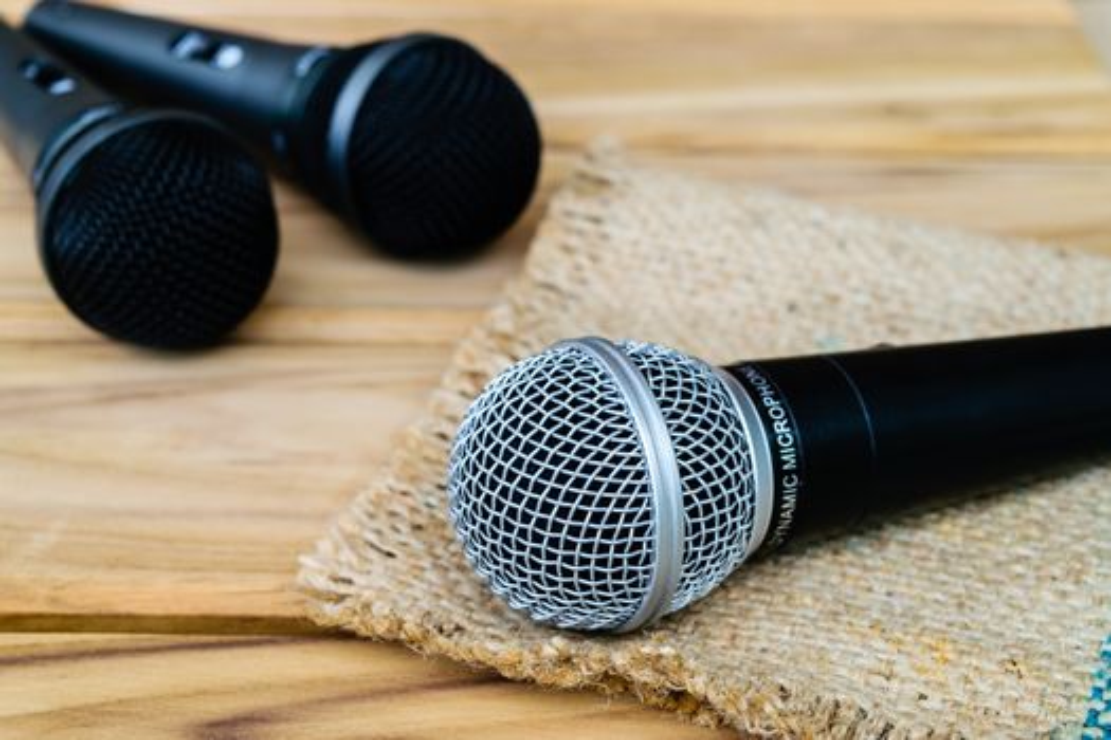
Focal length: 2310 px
**From this photo, how wide is the microphone windscreen @ [599, 485]?
(A) 8.6cm
(B) 14.5cm
(C) 5.1cm**
C

**Okay, and how long is the silver ring detail @ [654, 474]?
(A) 2.9cm
(B) 4.7cm**
B

